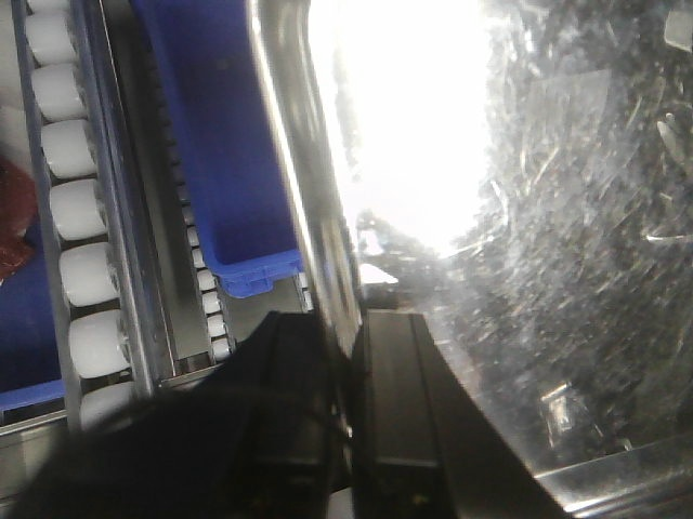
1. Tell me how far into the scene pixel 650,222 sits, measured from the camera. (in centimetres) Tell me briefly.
The picture puts pixel 650,222 at a depth of 14.6 cm.
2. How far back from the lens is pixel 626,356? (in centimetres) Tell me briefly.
Pixel 626,356 appears at a camera distance of 15.3 cm.
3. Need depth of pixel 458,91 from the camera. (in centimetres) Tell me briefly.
The distance between the lens and pixel 458,91 is 12.4 cm.
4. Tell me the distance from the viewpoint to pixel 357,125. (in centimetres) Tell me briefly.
The z-distance from the camera to pixel 357,125 is 11.8 cm.
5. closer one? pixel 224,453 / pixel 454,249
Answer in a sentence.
Of pixel 224,453 and pixel 454,249, the camera is closer to pixel 224,453.
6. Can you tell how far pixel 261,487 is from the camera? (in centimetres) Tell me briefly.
The distance between the lens and pixel 261,487 is 7.6 cm.
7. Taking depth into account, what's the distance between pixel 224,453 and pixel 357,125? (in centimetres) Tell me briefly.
Straight-line distance, pixel 224,453 to pixel 357,125: 7.6 cm.
